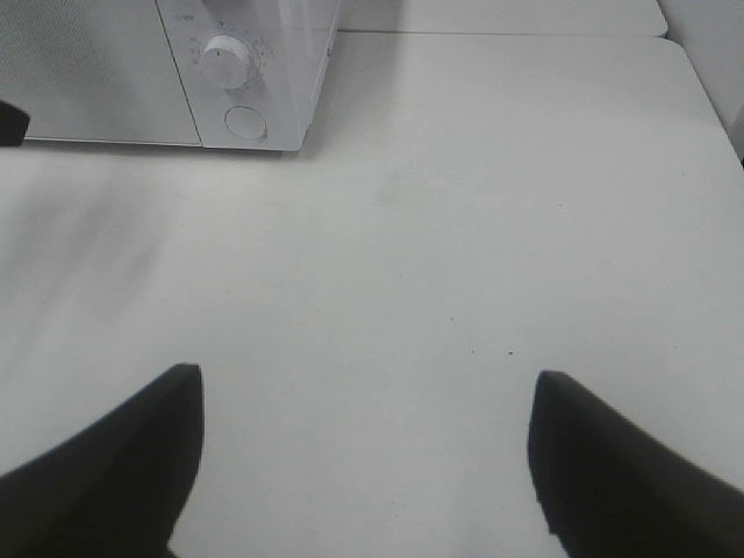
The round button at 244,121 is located 43cm from the end effector's fingertips.
